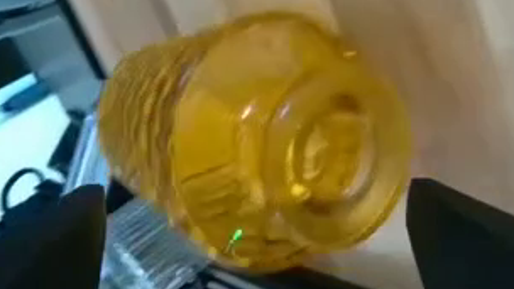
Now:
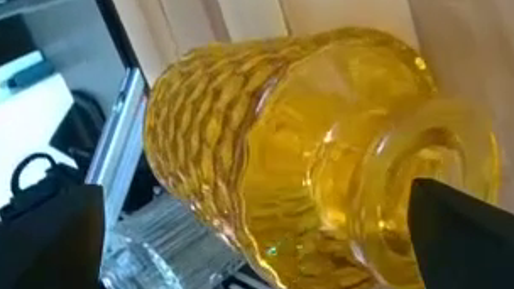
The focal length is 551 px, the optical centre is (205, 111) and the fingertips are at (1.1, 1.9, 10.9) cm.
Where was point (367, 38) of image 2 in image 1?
[281, 18]
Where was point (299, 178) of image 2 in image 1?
[227, 153]
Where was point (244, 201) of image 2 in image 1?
[179, 180]
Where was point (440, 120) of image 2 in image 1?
[344, 86]
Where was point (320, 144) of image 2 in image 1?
[242, 118]
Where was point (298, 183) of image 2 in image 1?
[226, 158]
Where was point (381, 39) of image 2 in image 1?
[293, 18]
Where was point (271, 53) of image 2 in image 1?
[202, 42]
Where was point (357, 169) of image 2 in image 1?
[266, 134]
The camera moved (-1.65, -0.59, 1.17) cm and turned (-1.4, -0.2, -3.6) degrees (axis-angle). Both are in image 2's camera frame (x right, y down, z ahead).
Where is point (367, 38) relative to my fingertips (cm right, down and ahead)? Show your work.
Same point in image 1: (281, 18)
Lens distortion: small
Without the rotation = (281, 18) rotated by (1.4, 0.2, 3.6) degrees = (289, 9)
Shift in x = 289 − 367 = -78 px
Pixels from centre = 289 − 205 = 84 px
Depth = (focal length × move right − pixels from centre × move ahead) / shift = (551 × (-1.65) − 84 × 1.17) / (-78) = (-909.15 − 98.28) / (-78) = -1007.43 / (-78) = 12.9 cm
Right of the camera = (x − centre x) × depth / focal length = (367 − 205) × 12.9 / 551 = 3.8 cm
Down from the camera = (y − centre y) × depth / focal length = (38 − 111) × 12.9 / 551 = -1.7 cm
From the fingertips = (right, down, depth) − fingertips = (3.8, -1.7, 12.9) − (1.1, 1.9, 10.9) = (2.7, -3.6, 2.0) cm
Between the fingers? no
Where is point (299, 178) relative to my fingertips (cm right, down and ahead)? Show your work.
Same point in image 1: (227, 153)
Lens distortion: small
Without the rotation = (227, 153) rotated by (1.4, 0.2, 3.6) degrees = (227, 141)
Shift in x = 227 − 299 = -72 px
Pixels from centre = 227 − 205 = 22 px
Depth = (focal length × move right − pixels from centre × move ahead) / shift = (551 × (-1.65) − 22 × 1.17) / (-72) = (-909.15 − 25.74) / (-72) = -934.89 / (-72) = 13.0 cm
Right of the camera = (x − centre x) × depth / focal length = (299 − 205) × 13.0 / 551 = 2.2 cm
Down from the camera = (y − centre y) × depth / focal length = (178 − 111) × 13.0 / 551 = 1.6 cm
From the fingertips = (right, down, depth) − fingertips = (2.2, 1.6, 13.0) − (1.1, 1.9, 10.9) = (1.1, -0.3, 2.1) cm
Between the fingers? no
